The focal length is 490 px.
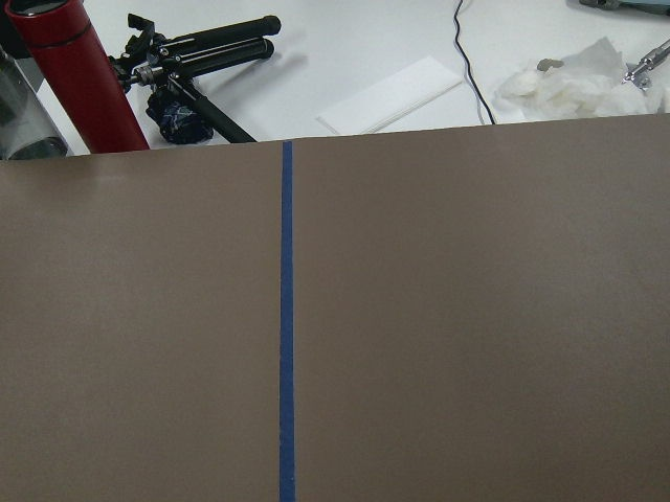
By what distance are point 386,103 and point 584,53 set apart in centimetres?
25.9

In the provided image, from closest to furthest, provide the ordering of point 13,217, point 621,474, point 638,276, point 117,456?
point 621,474 < point 117,456 < point 638,276 < point 13,217

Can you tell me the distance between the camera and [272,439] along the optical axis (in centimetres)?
32.7

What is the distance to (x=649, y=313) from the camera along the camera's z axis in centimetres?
36.7

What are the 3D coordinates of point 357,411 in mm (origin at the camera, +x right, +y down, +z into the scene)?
(15, 109, 335)

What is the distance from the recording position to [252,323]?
14.86 inches

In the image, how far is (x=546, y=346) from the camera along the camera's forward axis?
355mm

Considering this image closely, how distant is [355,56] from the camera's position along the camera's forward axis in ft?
2.480

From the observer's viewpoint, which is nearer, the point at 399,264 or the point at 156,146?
the point at 399,264

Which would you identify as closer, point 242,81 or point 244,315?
point 244,315

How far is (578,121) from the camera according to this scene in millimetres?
492

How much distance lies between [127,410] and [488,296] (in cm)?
28.0

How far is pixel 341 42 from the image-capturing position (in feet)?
2.560

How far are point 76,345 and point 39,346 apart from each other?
0.030 metres

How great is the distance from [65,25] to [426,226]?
0.374 m

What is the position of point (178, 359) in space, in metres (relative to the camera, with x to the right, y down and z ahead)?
(-0.117, 0.079, 0.364)

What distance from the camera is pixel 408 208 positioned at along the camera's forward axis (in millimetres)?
436

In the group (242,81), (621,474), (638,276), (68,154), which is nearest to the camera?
(621,474)

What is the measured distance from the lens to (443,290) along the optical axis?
38.7cm

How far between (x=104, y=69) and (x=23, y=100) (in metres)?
0.084

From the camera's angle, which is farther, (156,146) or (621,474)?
(156,146)

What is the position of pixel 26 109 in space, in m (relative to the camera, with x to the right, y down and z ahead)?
(-0.310, -0.145, 0.486)

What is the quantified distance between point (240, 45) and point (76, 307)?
1.515 feet
